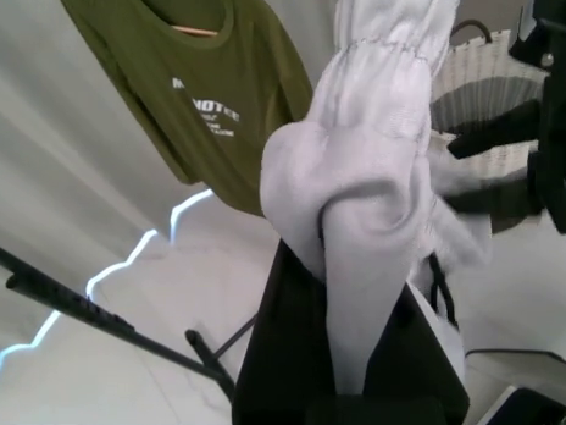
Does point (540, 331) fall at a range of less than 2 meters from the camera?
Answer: yes
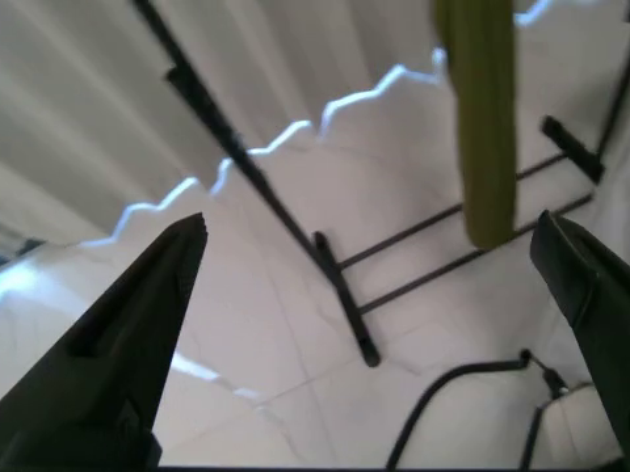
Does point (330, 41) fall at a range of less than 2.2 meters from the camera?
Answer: yes
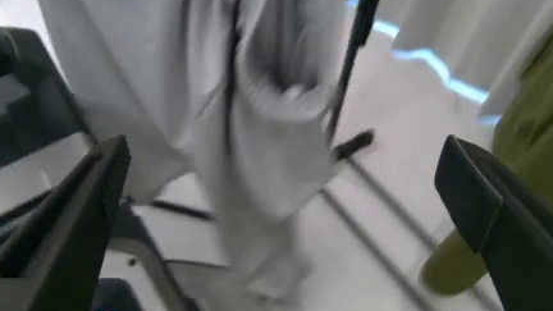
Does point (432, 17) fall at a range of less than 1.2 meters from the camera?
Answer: no
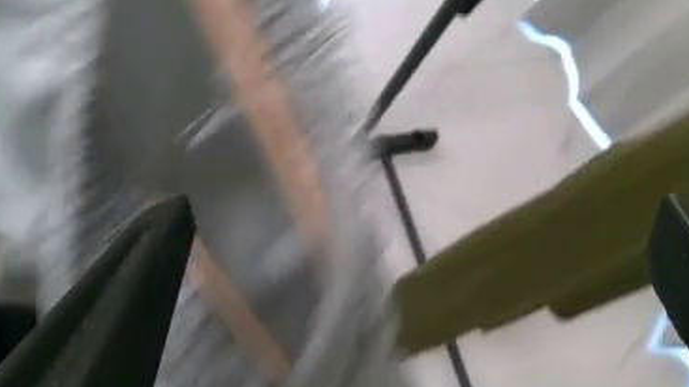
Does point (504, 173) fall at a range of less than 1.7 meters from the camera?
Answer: yes
